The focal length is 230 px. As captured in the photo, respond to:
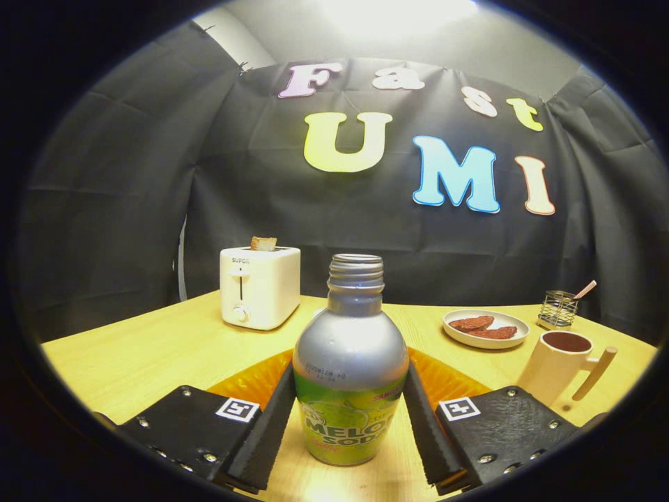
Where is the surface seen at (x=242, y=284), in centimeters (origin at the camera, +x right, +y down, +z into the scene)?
(-15.3, 6.1, 35.5)

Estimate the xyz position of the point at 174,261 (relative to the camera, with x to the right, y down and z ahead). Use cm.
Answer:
(-60.5, 3.6, 71.0)

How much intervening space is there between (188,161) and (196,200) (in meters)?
0.194

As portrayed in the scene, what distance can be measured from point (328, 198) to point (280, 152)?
0.263 meters

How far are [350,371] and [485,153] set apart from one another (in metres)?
0.877

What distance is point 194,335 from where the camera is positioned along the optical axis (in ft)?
1.004

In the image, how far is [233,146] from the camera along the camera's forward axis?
721 mm

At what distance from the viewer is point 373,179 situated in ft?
2.157

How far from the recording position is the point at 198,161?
0.736 m

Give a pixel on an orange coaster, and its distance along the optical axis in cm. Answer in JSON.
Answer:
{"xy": [247, 380], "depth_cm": 9.5}

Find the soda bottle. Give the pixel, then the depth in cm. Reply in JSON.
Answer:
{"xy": [350, 362], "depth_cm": 9.1}

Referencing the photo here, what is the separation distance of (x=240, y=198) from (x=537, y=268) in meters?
1.091

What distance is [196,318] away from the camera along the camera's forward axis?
0.381 m

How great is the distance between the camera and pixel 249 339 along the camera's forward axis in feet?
1.072

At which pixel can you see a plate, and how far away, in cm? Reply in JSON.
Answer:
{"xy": [486, 328], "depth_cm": 35.9}

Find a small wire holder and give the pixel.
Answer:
[557,308]

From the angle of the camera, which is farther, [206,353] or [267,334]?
[267,334]

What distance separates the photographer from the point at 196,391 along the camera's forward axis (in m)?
0.068

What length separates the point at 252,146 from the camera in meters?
0.710

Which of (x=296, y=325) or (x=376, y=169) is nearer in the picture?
(x=296, y=325)

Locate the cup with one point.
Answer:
(557,365)

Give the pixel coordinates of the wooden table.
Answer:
(143, 356)

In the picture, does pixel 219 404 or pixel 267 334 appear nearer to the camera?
pixel 219 404
